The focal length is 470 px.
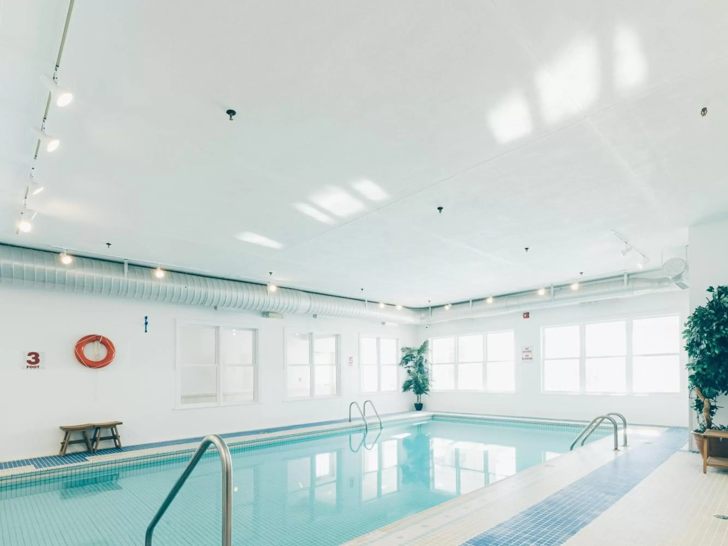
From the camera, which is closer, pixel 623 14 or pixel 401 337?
pixel 623 14

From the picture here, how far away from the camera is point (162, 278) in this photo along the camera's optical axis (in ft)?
24.3

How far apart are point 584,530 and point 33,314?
7.47 metres

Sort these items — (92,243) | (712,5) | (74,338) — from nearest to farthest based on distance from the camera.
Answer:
(712,5)
(92,243)
(74,338)

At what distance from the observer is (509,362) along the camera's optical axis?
38.4ft

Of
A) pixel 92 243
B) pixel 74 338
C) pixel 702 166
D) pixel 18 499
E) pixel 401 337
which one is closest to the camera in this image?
pixel 702 166

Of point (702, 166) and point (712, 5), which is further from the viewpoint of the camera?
point (702, 166)

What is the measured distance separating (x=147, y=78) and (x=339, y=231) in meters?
3.27

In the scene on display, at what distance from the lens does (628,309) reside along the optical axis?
31.7 ft

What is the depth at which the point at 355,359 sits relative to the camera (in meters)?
11.8

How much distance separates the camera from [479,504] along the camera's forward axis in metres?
4.12

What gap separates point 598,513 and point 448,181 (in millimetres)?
2992

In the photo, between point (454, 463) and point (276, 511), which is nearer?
point (276, 511)

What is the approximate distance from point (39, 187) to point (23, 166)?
0.24m

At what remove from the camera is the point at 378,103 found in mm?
3048

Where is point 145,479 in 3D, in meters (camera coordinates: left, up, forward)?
(2.79, -2.64, 6.01)

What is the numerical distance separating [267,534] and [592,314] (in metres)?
8.49

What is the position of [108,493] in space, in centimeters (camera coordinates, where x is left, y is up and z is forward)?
(291, -251, 535)

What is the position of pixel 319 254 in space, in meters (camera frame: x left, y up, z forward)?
(0.65, 0.27, 6.87)

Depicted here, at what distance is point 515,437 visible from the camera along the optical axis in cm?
896

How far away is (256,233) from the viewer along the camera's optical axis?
584cm

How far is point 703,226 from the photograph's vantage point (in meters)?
5.87

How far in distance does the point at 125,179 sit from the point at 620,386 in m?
9.71
